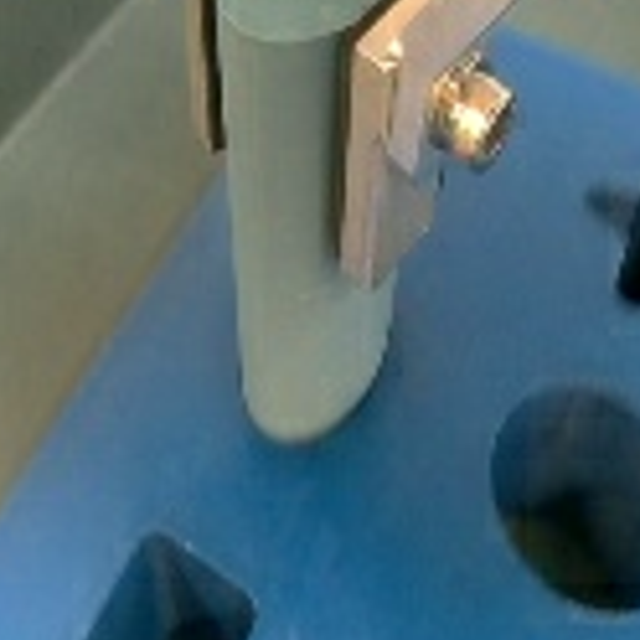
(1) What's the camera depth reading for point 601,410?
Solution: roughly 19.6 cm
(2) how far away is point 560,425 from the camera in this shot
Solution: roughly 20.2 cm
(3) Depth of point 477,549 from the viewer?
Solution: roughly 17.4 cm
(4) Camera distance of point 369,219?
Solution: roughly 12.7 cm
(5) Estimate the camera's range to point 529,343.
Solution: roughly 20.0 cm
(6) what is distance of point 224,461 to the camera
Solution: roughly 18.2 cm
